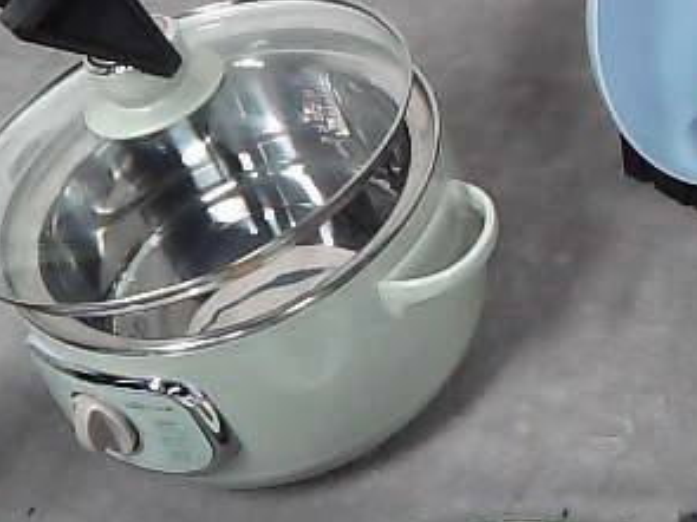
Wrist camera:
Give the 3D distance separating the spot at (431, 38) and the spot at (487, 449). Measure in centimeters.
It's about 37 cm.
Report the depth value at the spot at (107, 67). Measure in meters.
I'd estimate 0.57 m.
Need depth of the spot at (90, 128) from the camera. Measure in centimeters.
Roughly 59 cm from the viewpoint.
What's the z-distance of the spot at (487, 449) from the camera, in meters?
Close to 0.55 m.
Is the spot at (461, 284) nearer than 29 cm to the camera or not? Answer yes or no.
No
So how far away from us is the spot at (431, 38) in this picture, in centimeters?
Approximately 81 cm.
